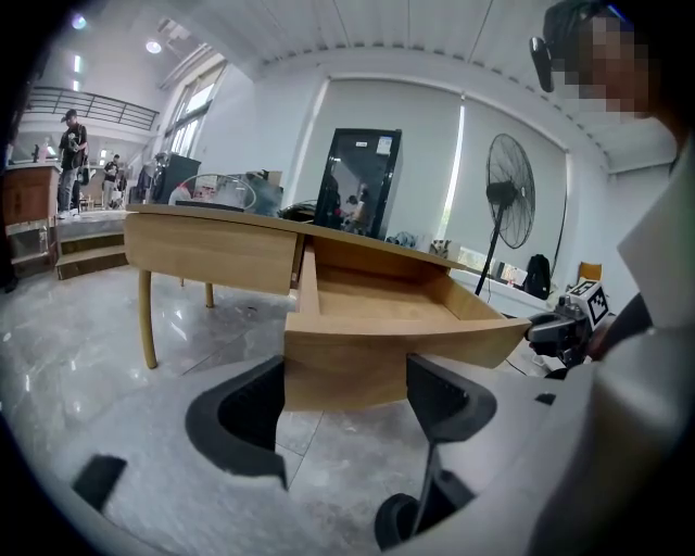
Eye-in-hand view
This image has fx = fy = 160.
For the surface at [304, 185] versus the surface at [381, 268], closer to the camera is the surface at [381, 268].
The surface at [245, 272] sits 26 centimetres from the camera.
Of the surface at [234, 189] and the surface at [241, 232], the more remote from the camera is the surface at [234, 189].
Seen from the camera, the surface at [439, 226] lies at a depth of 162 centimetres.
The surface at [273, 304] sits 84 centimetres from the camera.
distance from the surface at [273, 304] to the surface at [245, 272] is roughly 64 centimetres
